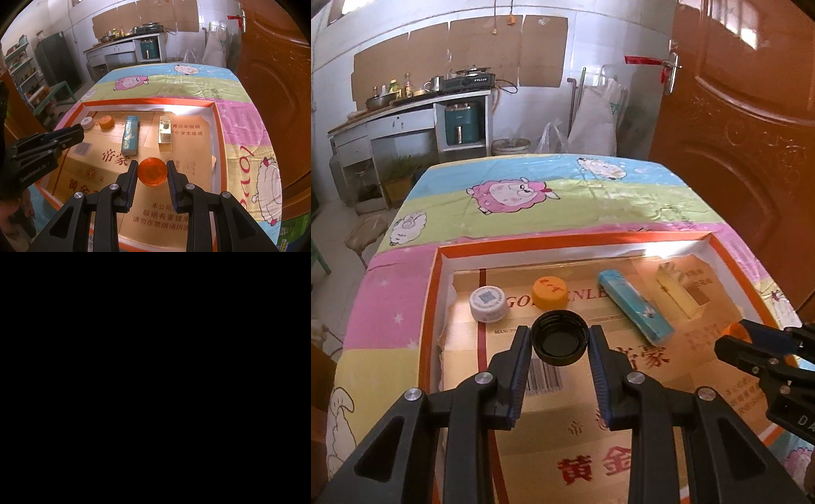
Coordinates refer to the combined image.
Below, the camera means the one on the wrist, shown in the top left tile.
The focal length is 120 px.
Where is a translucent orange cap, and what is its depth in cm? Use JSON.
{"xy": [152, 171], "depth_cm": 11.6}
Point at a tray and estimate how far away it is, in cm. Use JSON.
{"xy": [217, 120], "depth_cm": 16.5}
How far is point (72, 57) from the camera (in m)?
1.798
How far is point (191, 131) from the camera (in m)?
0.187
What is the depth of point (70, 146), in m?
0.129
